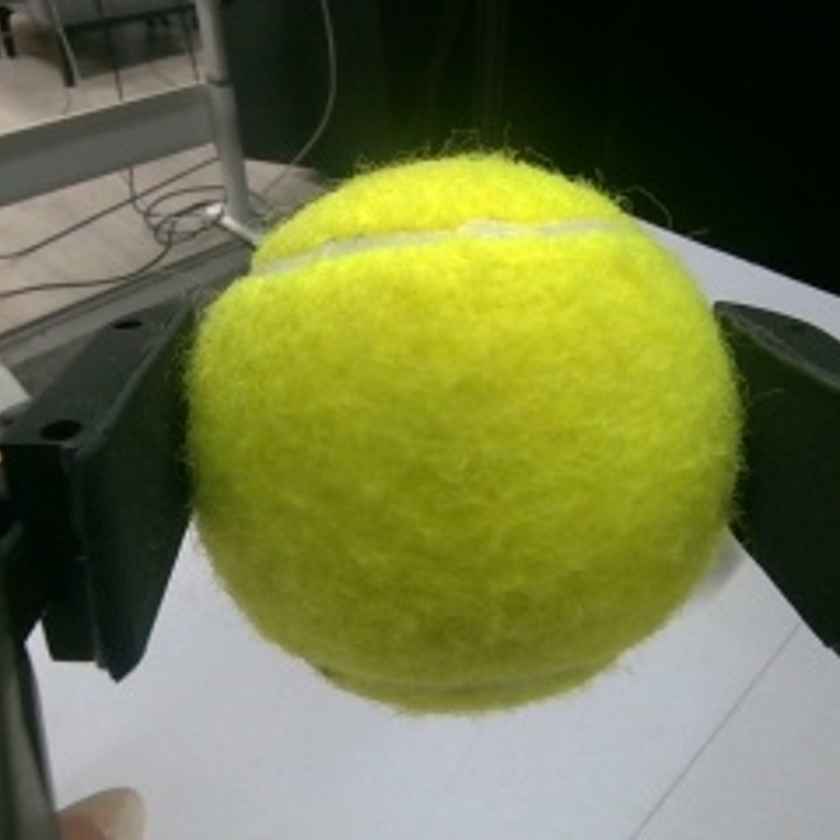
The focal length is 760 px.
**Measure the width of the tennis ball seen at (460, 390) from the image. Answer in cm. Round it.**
The tennis ball seen at (460, 390) is roughly 7 centimetres across.

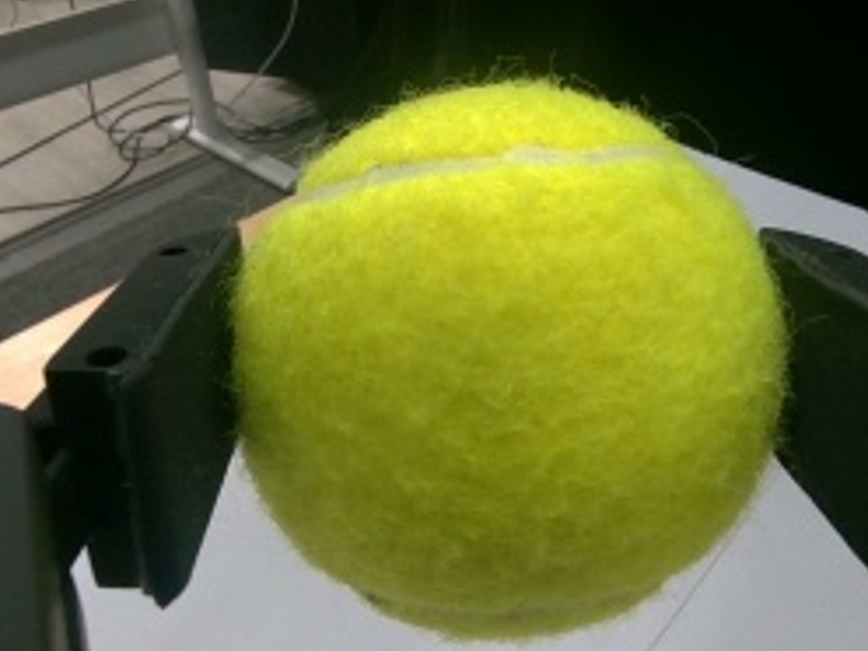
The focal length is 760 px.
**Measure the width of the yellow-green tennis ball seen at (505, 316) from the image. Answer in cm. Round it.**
The yellow-green tennis ball seen at (505, 316) is roughly 7 centimetres across.

